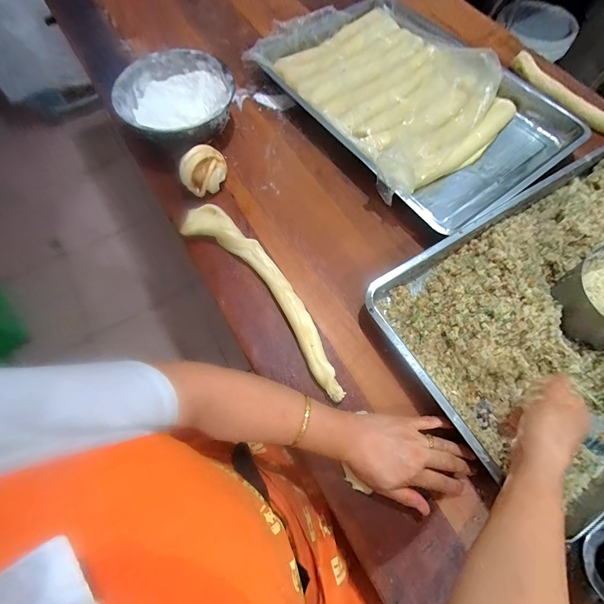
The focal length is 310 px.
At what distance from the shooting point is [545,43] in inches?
47.10

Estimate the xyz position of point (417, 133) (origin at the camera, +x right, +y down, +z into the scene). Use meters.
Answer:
(0.226, -0.329, 0.606)

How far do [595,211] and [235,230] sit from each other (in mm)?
583

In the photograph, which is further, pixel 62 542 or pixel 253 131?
pixel 253 131

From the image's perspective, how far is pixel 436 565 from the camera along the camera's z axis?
381 mm

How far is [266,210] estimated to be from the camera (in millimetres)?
584

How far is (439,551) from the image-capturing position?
1.264ft

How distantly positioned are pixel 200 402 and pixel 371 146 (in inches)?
21.27

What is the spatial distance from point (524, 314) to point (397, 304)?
0.553 ft

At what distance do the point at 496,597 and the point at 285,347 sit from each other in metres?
0.348

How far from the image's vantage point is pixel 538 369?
0.440 m

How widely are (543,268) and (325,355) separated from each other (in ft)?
1.222

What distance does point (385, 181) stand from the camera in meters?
0.540

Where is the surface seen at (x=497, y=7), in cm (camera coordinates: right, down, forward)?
(79.2, -119.4, 125.8)

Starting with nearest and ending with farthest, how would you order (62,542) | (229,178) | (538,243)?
(62,542), (538,243), (229,178)

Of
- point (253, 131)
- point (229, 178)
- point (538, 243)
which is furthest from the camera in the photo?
point (253, 131)

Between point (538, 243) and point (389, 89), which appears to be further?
point (389, 89)

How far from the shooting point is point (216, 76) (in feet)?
2.198

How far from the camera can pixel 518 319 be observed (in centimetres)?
42.6

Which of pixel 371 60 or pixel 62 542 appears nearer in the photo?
pixel 62 542

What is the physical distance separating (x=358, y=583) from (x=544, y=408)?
359 millimetres

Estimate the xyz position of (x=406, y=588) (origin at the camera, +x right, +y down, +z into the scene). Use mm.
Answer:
(126, 345, 373)

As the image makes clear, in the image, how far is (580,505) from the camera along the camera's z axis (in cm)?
38.4
